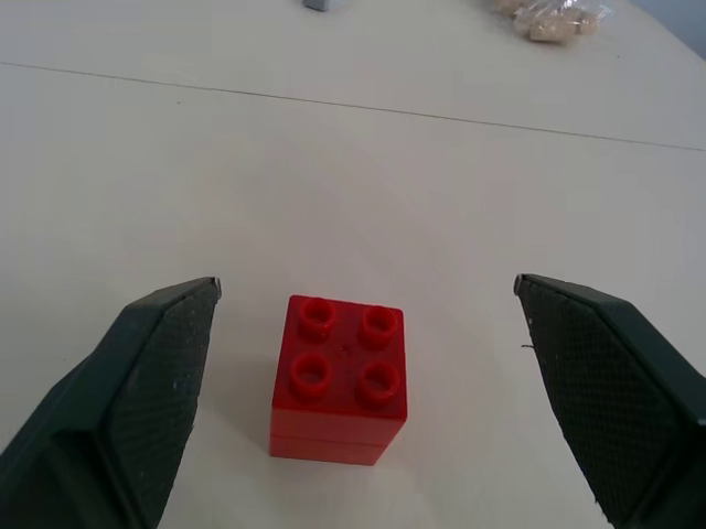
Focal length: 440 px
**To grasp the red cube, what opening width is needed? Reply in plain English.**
Just about 32 mm.

